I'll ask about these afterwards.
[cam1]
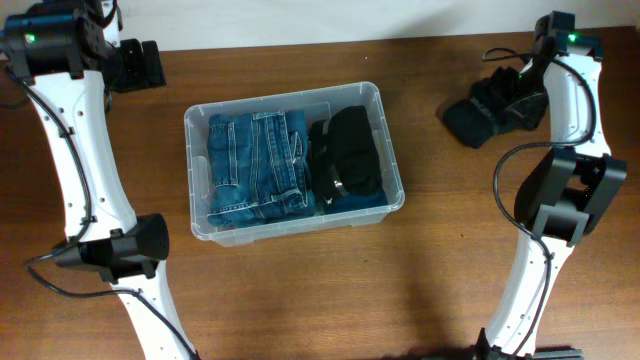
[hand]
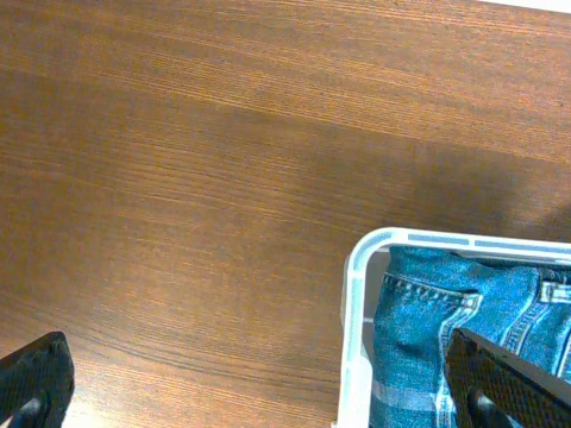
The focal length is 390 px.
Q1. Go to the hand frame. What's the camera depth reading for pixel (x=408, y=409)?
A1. 0.278 meters.

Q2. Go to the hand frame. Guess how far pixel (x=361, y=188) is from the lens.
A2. 0.390 meters.

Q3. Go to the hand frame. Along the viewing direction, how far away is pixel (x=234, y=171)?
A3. 0.390 meters.

